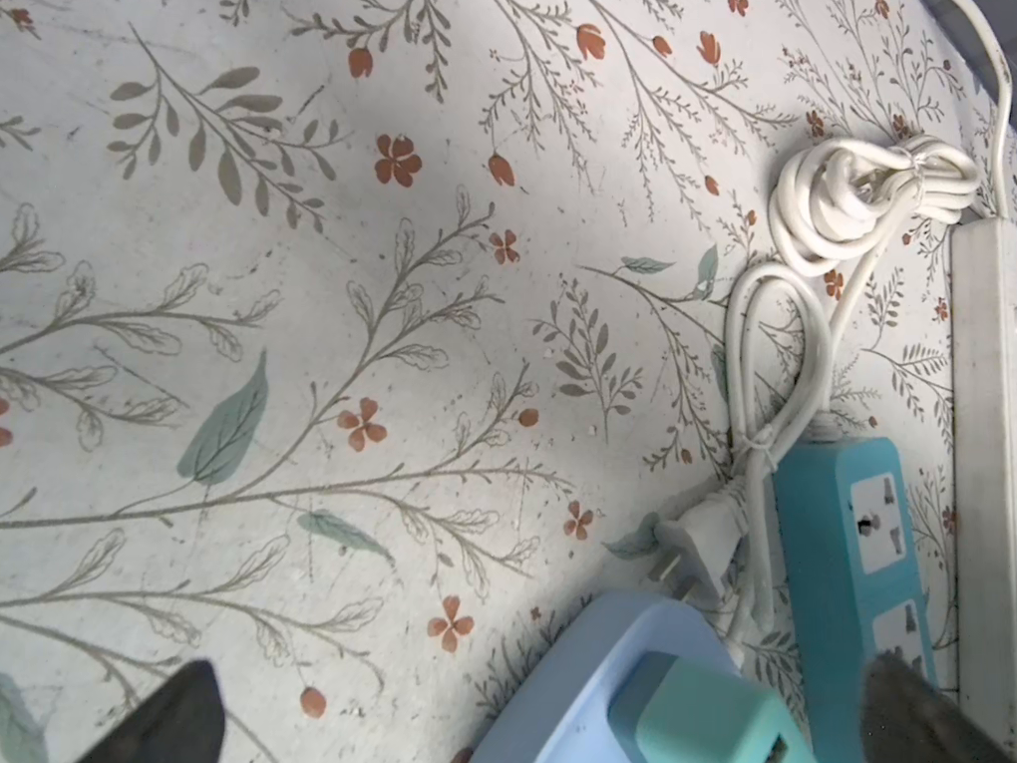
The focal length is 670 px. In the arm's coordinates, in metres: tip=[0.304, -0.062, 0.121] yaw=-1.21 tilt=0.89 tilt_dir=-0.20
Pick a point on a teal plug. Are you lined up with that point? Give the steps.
Teal plug: pixel (709, 730)
Going straight down, the gripper lands at: (312, 604)
Gap right in the picture ≈ 0.082 m
Gap up in the picture ≈ -0.028 m
Picture right, in the arm's axes = (cos(yaw), sin(yaw)) = (cos(-1.21), sin(-1.21)) = (0.353, -0.936)
Picture up, in the arm's axes = (-sin(yaw), cos(yaw)) = (0.936, 0.353)
Move = gap right × picture right + gap up × picture up = 0.082 × (0.353, -0.936) + (-0.028) × (0.936, 0.353) = (0.003, -0.087) m
Goal = tip + move = (0.304, -0.062) + (0.003, -0.087) = (0.307, -0.149) m
Length of the move = √(0.003² + (-0.087)²) = 0.087 m
Lined up (within 0.02 m)? 0.087 ≥ 0.02, so no
